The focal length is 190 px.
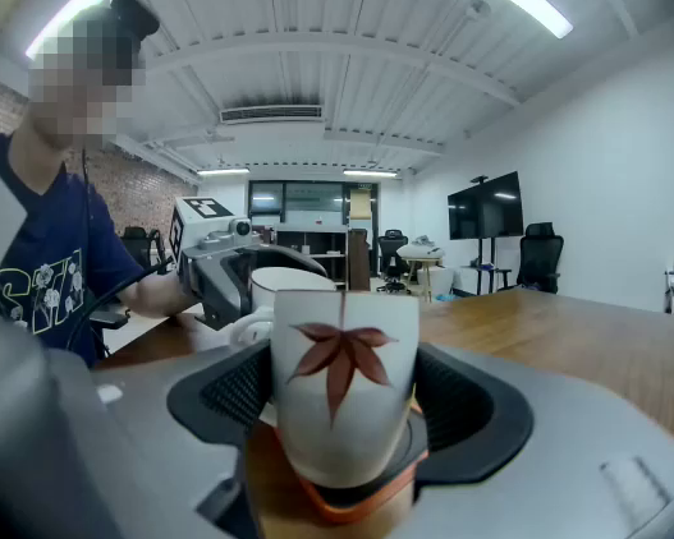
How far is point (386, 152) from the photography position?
368.3 cm

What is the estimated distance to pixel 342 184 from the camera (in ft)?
15.94

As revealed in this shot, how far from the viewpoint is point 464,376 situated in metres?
0.06

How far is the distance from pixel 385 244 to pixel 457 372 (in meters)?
3.25

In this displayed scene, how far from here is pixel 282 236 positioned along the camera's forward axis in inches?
74.24

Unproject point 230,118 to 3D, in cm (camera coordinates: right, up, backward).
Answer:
(-157.3, 215.3, -209.9)

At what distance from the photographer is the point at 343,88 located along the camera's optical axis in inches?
75.25

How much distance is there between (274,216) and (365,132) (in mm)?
3155

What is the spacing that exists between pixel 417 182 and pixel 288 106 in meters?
3.45

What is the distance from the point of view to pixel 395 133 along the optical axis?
2.99 meters

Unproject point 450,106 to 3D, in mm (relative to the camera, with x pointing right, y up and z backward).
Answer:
(1699, 2401, -2006)

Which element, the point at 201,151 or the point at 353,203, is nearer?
the point at 201,151

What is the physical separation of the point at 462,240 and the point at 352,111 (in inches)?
112.92

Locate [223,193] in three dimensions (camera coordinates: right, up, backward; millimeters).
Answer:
(-3130, 2017, -4578)

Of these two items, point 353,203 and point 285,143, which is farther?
point 353,203

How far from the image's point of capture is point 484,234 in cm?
208.4

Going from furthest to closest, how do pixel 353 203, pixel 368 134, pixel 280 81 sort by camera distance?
pixel 353 203 > pixel 368 134 > pixel 280 81

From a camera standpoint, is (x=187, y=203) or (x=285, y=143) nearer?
(x=187, y=203)

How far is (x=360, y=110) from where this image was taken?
2438 mm

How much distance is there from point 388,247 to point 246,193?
4008 mm

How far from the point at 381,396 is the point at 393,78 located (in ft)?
9.91

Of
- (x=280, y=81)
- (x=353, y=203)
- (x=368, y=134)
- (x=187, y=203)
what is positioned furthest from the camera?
(x=353, y=203)

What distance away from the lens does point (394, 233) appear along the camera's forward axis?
3.21 m
